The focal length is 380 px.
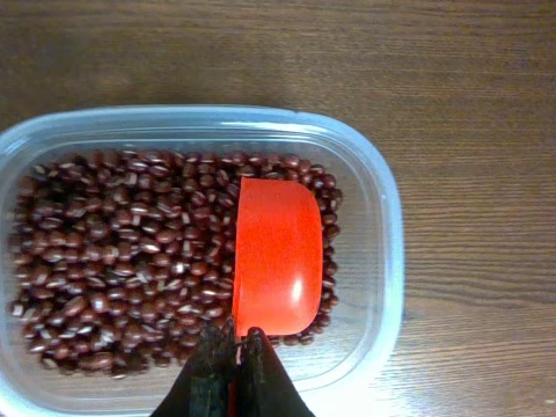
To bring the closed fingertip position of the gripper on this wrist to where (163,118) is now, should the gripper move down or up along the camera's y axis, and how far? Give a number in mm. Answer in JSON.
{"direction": "up", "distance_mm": 67}

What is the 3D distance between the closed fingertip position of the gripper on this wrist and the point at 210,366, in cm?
2.5

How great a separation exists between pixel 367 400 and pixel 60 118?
22.3 cm

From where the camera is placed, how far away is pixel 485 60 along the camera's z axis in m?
0.25

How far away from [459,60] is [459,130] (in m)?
0.04

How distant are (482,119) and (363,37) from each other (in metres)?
0.09

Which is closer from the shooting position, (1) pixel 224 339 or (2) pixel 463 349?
(1) pixel 224 339

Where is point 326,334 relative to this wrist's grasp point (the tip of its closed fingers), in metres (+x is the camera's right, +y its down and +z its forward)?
(0.037, 0.039, 0.130)

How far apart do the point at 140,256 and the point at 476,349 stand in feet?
0.71

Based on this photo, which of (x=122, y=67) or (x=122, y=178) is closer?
(x=122, y=178)

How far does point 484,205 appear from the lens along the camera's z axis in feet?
0.81

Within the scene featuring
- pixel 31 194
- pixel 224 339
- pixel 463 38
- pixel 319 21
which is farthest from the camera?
pixel 463 38

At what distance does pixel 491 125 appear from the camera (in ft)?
0.82

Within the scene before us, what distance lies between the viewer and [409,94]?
9.26 inches

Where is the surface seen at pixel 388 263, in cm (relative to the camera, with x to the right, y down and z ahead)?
(4.2, 2.1, 15.1)

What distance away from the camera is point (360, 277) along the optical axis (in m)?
0.23

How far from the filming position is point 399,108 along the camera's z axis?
23.4cm

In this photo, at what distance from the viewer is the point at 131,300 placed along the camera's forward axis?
0.15m

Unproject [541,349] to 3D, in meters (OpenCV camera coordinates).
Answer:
(0.169, 0.091, 0.260)

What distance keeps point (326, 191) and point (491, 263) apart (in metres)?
0.14

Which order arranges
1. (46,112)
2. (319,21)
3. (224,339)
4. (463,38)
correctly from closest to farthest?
(224,339), (46,112), (319,21), (463,38)

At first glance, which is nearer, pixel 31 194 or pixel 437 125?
pixel 31 194

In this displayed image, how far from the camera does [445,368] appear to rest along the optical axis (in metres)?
0.24

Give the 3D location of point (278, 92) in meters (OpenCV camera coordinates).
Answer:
(0.000, -0.066, 0.216)

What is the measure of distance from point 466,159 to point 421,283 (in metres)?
0.08

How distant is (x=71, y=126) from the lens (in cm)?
12.4

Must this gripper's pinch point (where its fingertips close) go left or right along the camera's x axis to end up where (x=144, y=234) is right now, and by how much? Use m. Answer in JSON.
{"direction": "left", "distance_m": 0.045}
